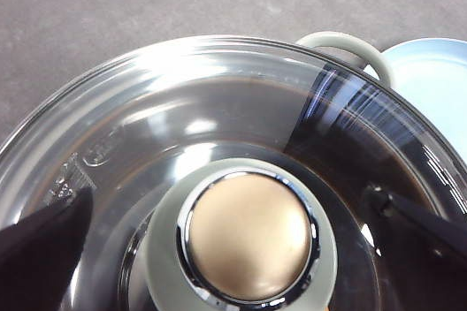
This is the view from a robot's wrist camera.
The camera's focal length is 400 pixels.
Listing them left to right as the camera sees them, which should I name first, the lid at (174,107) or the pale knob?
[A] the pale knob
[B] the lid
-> B
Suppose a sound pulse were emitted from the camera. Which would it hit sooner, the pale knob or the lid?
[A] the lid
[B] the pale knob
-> B
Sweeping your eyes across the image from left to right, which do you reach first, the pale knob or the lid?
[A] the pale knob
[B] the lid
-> B
